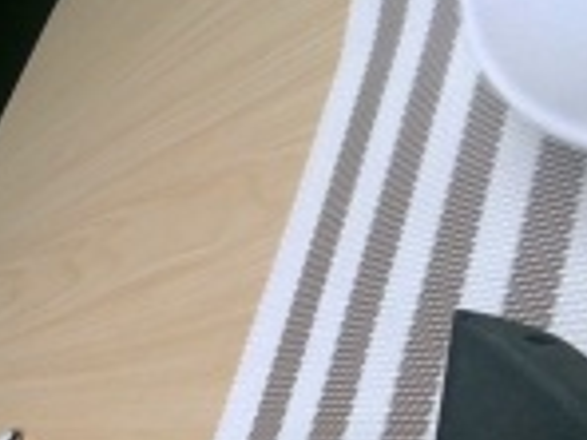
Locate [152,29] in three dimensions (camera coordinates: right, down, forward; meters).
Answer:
(-0.078, -0.104, 0.476)

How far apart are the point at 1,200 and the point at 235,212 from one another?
0.342 meters

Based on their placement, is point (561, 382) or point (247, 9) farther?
point (247, 9)

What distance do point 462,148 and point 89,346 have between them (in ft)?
0.564

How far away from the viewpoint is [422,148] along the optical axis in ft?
0.723

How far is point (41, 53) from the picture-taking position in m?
0.730

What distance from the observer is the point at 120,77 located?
47.8cm

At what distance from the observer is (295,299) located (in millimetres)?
228

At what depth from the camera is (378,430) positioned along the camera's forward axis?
0.180 meters

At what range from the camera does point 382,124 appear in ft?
0.786

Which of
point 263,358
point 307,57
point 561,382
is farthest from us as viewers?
point 307,57

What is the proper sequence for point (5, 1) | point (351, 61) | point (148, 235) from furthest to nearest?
point (5, 1), point (148, 235), point (351, 61)

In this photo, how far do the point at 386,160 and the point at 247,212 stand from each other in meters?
0.060

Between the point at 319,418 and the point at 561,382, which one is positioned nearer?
the point at 561,382

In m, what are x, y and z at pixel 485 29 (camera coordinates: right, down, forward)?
(0.037, -0.038, 0.189)

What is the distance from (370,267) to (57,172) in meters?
0.318

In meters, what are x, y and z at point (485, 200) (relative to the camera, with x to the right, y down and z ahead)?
(0.039, -0.004, 0.193)

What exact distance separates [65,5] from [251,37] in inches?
17.79

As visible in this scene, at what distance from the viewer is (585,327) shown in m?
0.157

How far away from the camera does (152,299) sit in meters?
0.298

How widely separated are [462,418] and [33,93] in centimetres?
63.2

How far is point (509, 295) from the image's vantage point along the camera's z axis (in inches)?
6.83

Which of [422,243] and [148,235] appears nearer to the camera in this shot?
[422,243]
